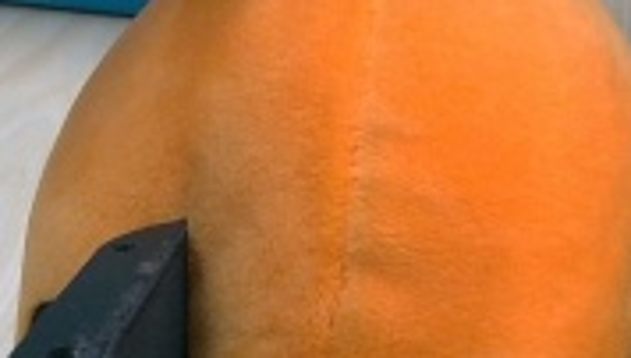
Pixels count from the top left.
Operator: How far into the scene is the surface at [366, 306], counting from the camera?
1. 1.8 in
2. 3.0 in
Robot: 2
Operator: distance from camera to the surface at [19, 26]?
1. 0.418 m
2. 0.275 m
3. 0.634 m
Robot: 2
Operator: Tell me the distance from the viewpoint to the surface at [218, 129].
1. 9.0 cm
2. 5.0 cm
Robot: 1
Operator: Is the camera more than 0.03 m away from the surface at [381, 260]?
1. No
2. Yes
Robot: 2
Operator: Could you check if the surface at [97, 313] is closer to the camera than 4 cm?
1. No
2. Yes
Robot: 1
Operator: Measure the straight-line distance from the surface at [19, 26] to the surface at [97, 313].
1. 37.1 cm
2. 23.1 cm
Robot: 2
